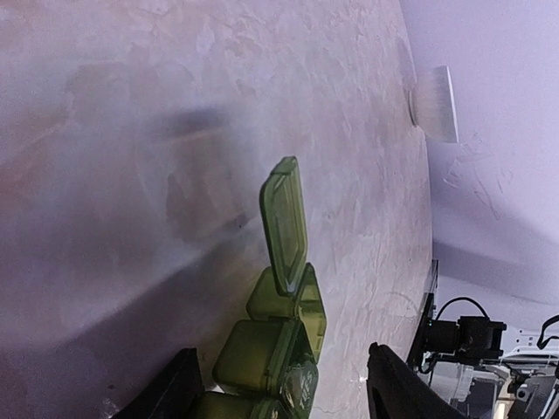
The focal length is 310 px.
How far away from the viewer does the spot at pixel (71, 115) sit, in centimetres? 6.4 cm
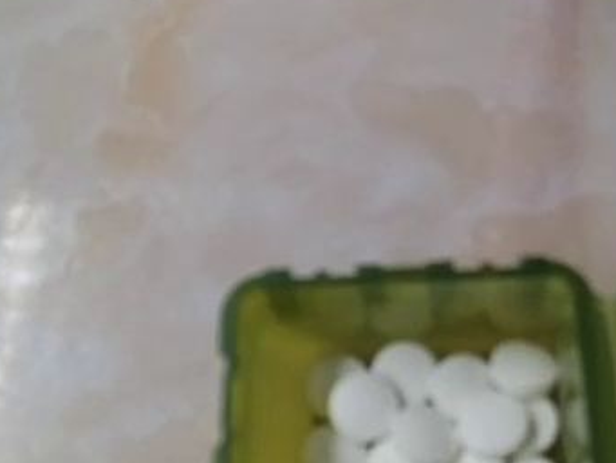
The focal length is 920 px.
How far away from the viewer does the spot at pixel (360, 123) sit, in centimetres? 13.4 cm
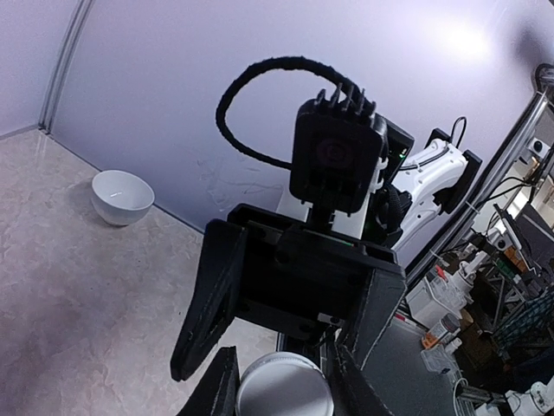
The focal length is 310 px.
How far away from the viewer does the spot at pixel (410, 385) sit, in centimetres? 54.2 cm
